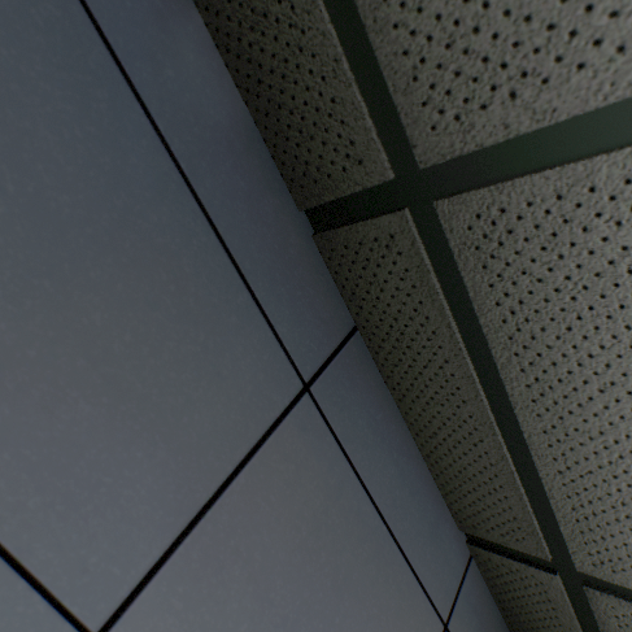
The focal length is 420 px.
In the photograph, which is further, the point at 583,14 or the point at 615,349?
the point at 615,349

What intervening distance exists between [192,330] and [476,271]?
481 millimetres

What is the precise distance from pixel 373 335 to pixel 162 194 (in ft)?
1.77

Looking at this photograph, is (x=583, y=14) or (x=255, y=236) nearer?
(x=583, y=14)

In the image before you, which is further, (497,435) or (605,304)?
(497,435)

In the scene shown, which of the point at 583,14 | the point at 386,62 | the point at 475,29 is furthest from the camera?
the point at 386,62

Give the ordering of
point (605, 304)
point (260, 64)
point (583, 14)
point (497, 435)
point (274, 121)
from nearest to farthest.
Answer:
point (583, 14) → point (605, 304) → point (260, 64) → point (274, 121) → point (497, 435)

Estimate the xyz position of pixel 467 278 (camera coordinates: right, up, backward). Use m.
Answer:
(0.26, 0.07, -0.73)

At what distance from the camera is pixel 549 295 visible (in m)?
0.67

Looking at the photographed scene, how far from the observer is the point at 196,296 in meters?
0.67

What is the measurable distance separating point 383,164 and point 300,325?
1.12 ft

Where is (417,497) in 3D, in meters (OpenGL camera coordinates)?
(0.25, -0.45, -1.10)

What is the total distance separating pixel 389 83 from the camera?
60cm

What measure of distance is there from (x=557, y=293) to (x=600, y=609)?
2.93ft

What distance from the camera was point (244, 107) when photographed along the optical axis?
30.0 inches

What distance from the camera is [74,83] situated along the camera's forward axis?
55 centimetres

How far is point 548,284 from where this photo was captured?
659mm

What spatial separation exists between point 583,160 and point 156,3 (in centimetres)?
69

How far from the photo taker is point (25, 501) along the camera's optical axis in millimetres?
496

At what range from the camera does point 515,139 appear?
1.88 ft

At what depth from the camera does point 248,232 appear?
756 mm

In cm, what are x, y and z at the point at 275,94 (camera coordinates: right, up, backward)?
(-7, 40, -72)

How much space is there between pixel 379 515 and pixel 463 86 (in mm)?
876
